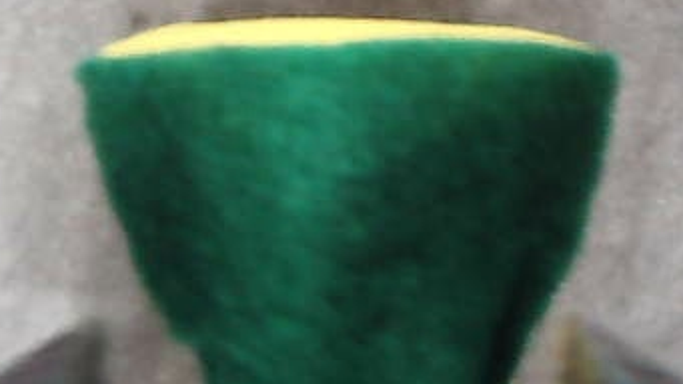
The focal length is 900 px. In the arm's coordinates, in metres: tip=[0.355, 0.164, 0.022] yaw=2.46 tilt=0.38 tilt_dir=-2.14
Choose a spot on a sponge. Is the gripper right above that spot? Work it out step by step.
Sponge: at (351, 191)
Going straight down, the gripper lands at: (335, 339)
Offset right in the image ~ 0.002 m
Offset up in the image ~ 0.023 m
Image right, in the arm's axes = (cos(yaw), sin(yaw)) = (cos(2.46), sin(2.46)) = (-0.777, 0.630)
Image up, in the arm's axes = (-sin(yaw), cos(yaw)) = (-0.630, -0.777)
Move = offset right * image right + offset up * image up = 0.002 * (-0.777, 0.630) + 0.023 * (-0.630, -0.777) = (-0.016, -0.017) m
Goal = tip + move = (0.355, 0.164) + (-0.016, -0.017) = (0.339, 0.147) m
Distance to move = sqrt((-0.016)**2 + (-0.017)**2) = 0.023 m
Lined up (within 0.02 m)? 0.023 >= 0.02, so no
